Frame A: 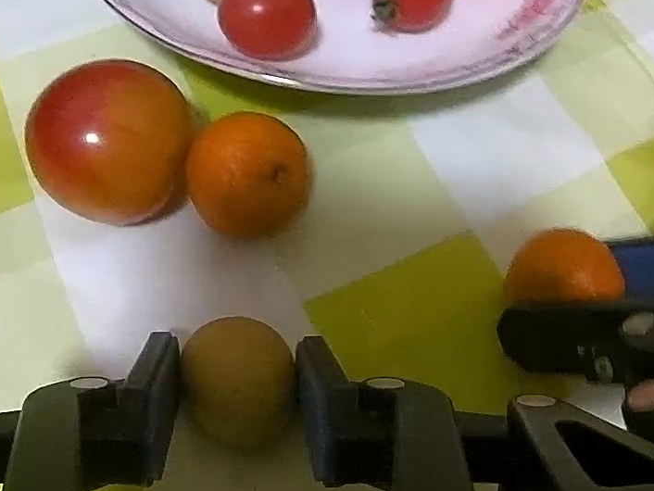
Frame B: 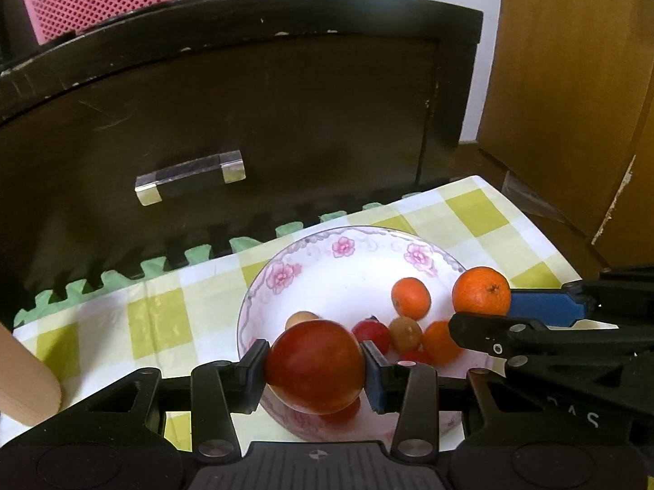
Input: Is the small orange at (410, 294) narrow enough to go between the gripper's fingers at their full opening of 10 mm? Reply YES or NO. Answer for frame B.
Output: NO.
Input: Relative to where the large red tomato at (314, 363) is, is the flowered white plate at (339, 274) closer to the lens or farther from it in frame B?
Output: Farther.
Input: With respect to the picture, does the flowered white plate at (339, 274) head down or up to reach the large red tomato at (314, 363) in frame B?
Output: Down.
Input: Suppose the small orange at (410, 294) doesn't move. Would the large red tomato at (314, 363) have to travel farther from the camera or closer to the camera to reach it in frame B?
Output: Farther.
